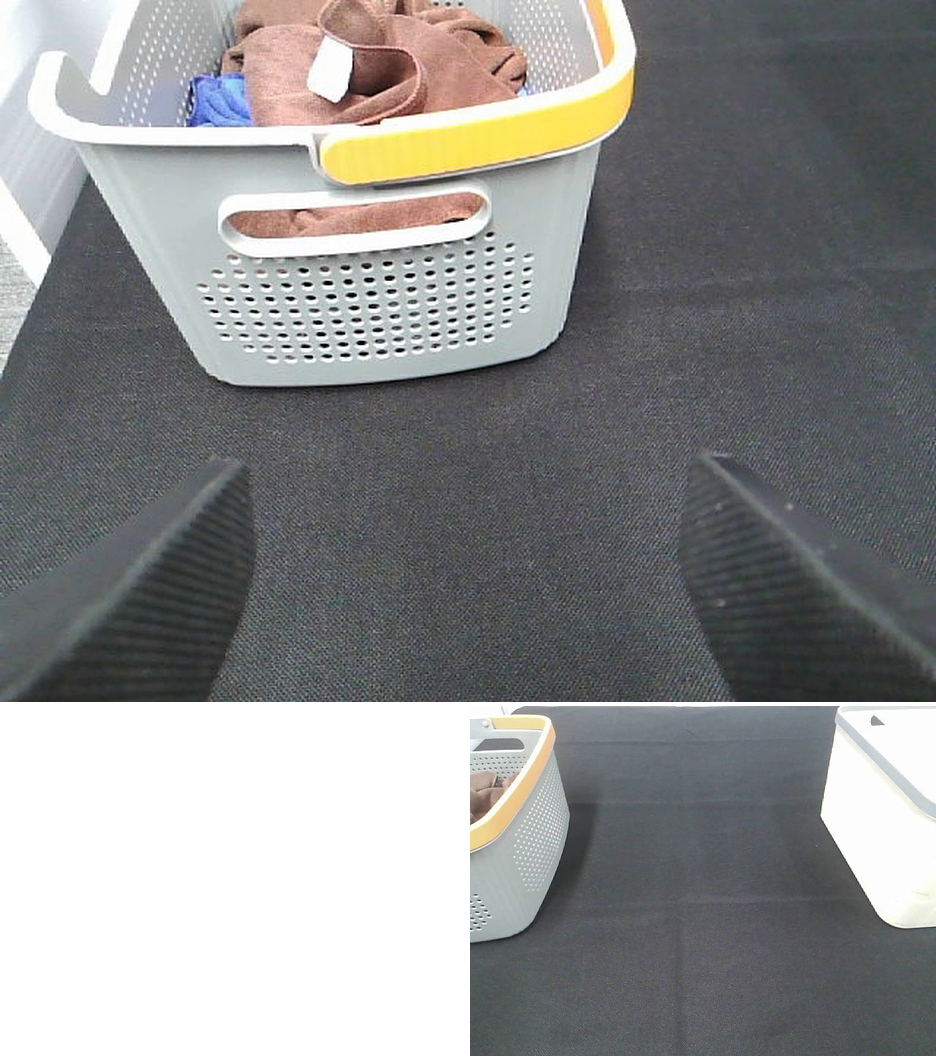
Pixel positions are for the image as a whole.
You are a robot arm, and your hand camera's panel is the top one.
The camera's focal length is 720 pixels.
The approach-axis offset between the TCP and the towel near 411,81 is 358 millimetres.
From the fingertips, the distance to the grey basket near 382,307 comes to 257 millimetres.
To be in line with the towel near 411,81, the fingertips should slide 27 millimetres left.
